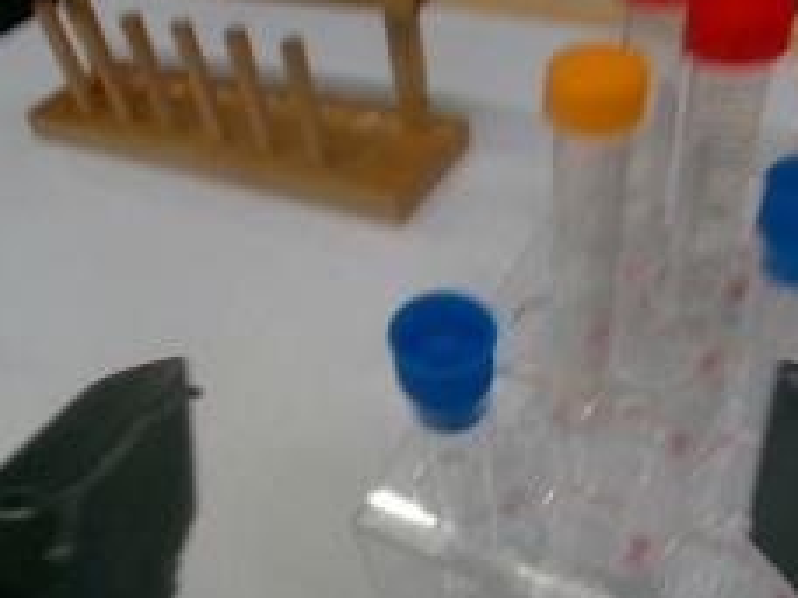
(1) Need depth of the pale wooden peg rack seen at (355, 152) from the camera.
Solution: around 34.2 centimetres
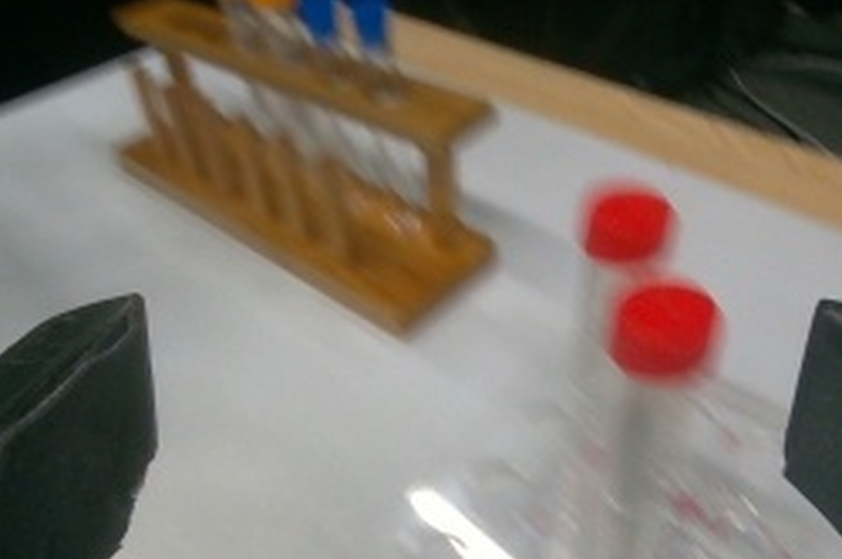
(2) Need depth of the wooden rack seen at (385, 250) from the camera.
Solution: around 34.4 centimetres
